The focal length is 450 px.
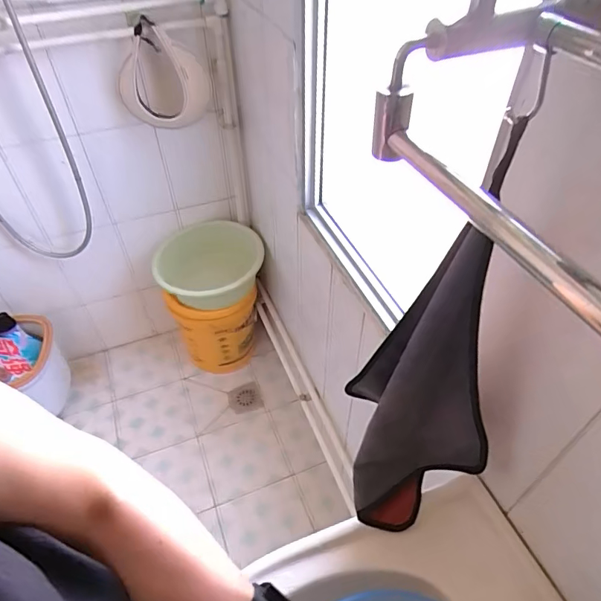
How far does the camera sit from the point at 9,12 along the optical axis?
823 mm

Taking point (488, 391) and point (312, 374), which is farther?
point (312, 374)

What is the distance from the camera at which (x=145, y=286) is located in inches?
61.52

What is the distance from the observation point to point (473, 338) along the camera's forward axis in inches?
17.56

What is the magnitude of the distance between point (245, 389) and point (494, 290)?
1.279m

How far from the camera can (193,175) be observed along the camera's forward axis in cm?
134.9

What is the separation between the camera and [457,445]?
539mm

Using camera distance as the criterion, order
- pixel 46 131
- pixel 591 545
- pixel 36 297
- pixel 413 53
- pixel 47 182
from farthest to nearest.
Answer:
1. pixel 36 297
2. pixel 47 182
3. pixel 46 131
4. pixel 591 545
5. pixel 413 53

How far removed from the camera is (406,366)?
1.580 feet

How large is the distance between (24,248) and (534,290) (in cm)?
132.8

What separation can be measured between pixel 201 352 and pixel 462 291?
1299 millimetres

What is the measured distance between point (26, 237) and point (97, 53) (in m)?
0.619

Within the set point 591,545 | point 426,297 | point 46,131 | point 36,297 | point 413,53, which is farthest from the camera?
point 36,297

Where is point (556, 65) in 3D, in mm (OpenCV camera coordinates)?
(162, -148, 283)

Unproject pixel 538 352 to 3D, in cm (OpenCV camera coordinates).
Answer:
(26.9, 5.8, 50.5)

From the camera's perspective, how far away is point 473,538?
0.589 m

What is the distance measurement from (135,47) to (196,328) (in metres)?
0.812

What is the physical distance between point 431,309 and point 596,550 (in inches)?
14.14

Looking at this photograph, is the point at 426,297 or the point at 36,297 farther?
the point at 36,297

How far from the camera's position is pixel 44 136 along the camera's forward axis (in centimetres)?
106.0

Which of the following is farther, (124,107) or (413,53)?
(124,107)

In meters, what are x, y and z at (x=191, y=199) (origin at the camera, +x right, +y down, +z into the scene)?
(-0.340, -0.314, 1.402)

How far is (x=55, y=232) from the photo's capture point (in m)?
1.301
